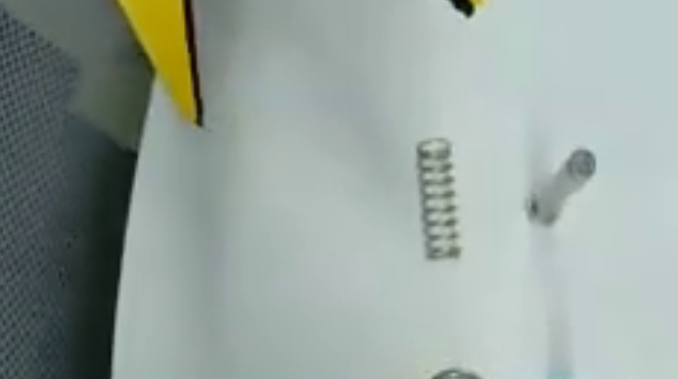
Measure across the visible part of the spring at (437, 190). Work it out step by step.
True size: about 5.4 cm
Edge pixels: (433, 139), (443, 259)
Size in pixels = sqrt((443 - 433)^2 + (259 - 139)^2) = 120 px
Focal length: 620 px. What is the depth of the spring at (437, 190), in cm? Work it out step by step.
Depth = focal length * true size / size in pixels = 620 * 5.4 / 120 = 27.9 cm
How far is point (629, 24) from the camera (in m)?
0.325
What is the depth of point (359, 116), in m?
0.287
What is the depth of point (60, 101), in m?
0.249
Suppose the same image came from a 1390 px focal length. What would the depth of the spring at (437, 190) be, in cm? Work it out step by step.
Depth = focal length * true size / size in pixels = 1390 * 5.4 / 120 = 62.6 cm
